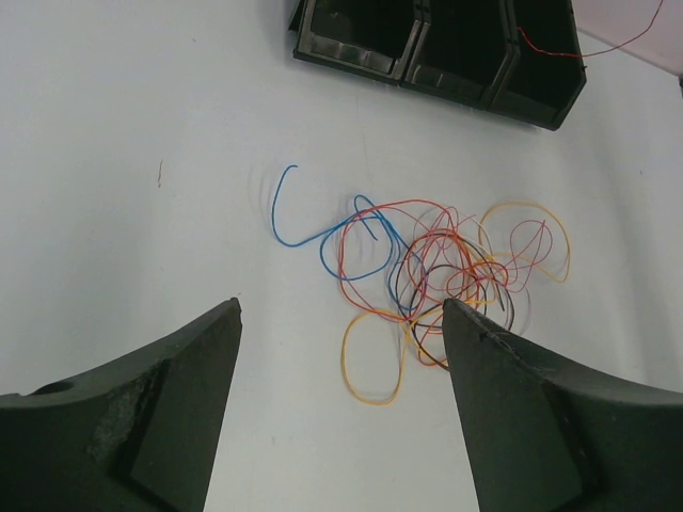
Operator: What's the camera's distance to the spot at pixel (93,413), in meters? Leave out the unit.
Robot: 0.063
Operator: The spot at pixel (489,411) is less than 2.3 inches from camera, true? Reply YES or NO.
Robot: NO.
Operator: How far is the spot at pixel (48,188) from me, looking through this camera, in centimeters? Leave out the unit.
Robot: 32.0
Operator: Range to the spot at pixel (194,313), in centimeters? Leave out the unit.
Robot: 34.1
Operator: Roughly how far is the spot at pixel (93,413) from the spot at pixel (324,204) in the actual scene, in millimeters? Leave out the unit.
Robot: 360
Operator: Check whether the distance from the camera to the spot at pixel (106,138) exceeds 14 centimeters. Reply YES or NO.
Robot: YES.
